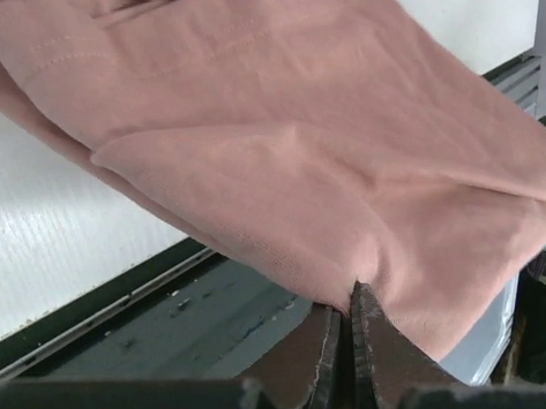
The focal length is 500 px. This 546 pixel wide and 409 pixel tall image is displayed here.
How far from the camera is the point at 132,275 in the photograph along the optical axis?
10.35 inches

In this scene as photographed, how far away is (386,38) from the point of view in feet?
0.908

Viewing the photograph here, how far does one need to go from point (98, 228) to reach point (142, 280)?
4.1 centimetres

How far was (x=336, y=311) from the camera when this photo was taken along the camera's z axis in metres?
0.113

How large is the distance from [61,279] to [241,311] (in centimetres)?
12.4

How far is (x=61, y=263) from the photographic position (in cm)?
23.2

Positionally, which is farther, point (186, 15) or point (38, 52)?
point (186, 15)

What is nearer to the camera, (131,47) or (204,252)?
(131,47)

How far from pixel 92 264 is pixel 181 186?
0.355 ft

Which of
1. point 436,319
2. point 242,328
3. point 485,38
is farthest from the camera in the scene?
point 485,38

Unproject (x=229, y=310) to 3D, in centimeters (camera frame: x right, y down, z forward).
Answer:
(-2.8, 6.7, 32.0)

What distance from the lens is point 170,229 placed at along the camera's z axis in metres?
0.271

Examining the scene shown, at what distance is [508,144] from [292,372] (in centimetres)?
21.3

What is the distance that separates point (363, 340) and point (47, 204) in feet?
0.560

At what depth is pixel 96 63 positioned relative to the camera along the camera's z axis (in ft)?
0.630

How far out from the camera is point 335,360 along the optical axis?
0.297ft

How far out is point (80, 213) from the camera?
0.233 m

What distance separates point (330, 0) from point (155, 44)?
0.102 metres

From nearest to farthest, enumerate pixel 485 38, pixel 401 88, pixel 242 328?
pixel 401 88
pixel 242 328
pixel 485 38

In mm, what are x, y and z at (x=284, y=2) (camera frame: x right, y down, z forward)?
(6, -97, 247)

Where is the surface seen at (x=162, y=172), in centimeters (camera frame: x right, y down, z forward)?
(-3.3, -1.0, 16.0)

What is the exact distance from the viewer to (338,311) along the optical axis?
113mm

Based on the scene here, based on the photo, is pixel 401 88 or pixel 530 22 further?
pixel 530 22
